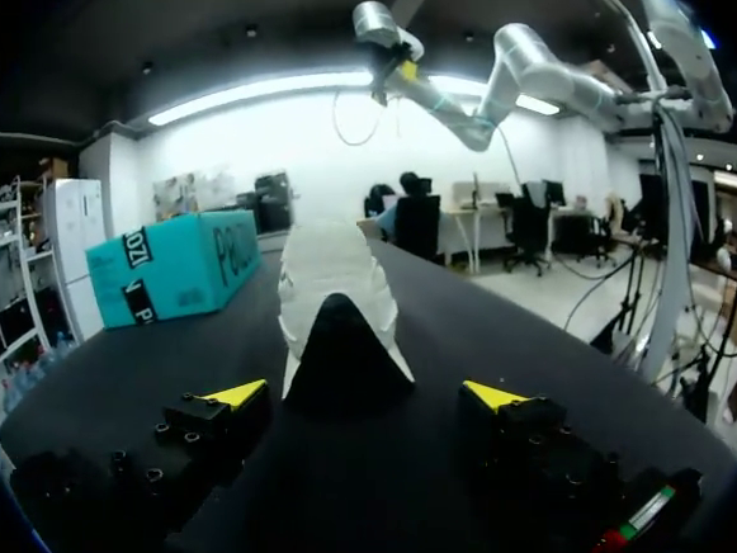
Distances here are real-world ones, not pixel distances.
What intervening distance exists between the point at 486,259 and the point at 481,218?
57.8 centimetres

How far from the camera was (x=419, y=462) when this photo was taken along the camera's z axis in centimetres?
11.3

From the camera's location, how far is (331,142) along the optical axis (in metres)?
2.99

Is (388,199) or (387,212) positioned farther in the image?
(388,199)

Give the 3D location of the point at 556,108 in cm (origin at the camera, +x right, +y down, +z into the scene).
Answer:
(309.2, -280.2, 294.7)

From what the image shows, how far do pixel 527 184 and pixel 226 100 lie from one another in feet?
11.73

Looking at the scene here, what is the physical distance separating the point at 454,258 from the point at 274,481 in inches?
147.35

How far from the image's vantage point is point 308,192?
3.07 m

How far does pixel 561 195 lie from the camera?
3563mm

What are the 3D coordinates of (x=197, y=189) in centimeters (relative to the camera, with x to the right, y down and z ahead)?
(-209.1, -107.8, 267.6)

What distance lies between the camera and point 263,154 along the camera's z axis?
2.86 m

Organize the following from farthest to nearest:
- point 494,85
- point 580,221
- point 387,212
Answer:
point 580,221 > point 387,212 > point 494,85

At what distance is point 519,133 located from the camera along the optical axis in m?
3.36

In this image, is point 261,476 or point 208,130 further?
point 208,130

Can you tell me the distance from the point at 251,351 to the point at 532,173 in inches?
182.97

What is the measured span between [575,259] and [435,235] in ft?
8.51

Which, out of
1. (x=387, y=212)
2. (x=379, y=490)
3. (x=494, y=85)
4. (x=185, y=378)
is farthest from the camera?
(x=387, y=212)

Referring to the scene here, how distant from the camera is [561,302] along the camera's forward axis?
197.5 cm

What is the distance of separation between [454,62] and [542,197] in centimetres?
202.0

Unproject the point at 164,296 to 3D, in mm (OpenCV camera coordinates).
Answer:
(-330, 29, 341)

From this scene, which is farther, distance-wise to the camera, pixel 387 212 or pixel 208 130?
pixel 208 130

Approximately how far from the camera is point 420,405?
6.22 inches

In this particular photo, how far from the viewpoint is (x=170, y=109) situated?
2.04 meters
